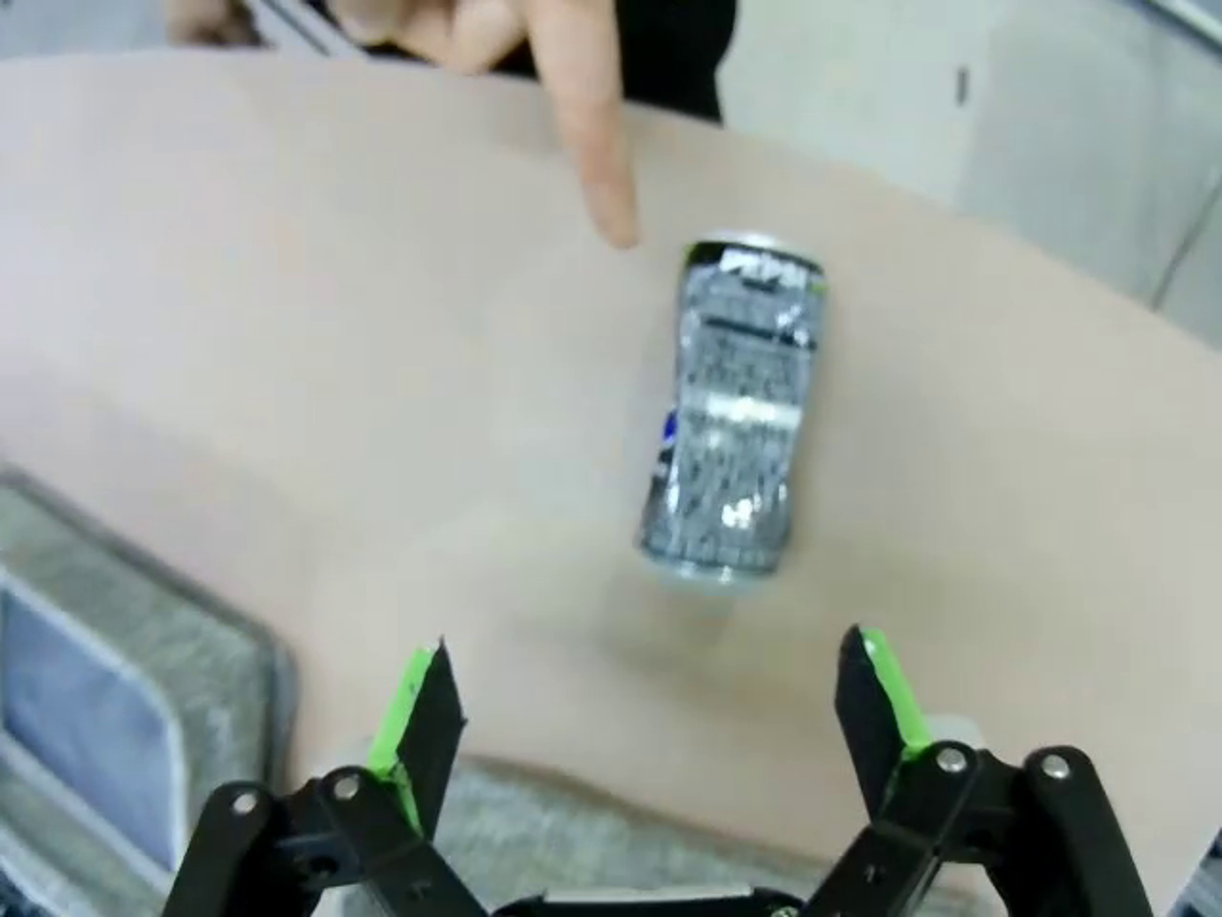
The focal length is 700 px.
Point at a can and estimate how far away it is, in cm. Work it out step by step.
Location: (736, 430)
Endpoints: (708, 575), (760, 245)
Size in pixels = √((760 − 708)² + (575 − 245)²) = 334 px
Real size ≈ 10.7 cm
Distance = focal length × real size ÷ size in pixels = 700 × 10.7 ÷ 334 = 22.4 cm
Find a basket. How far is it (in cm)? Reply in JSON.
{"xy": [115, 652], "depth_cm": 22.3}
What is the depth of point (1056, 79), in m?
1.01
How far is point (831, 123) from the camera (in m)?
1.10
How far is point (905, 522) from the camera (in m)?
0.25
